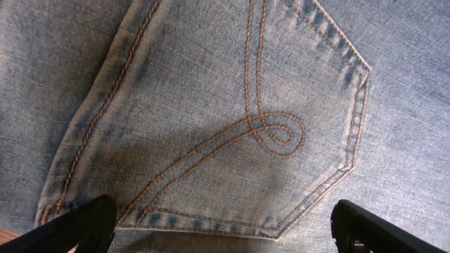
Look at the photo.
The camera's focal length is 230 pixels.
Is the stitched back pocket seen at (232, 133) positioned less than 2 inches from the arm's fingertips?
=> Yes
